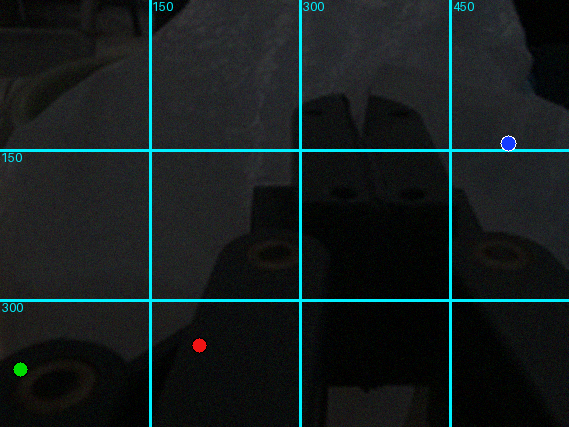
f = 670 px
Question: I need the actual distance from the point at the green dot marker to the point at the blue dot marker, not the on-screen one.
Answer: 4.7 in.

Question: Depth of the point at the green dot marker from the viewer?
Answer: 2.4 in.

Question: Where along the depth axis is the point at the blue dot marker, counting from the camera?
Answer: 5.9 in.

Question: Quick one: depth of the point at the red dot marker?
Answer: 2.5 in.

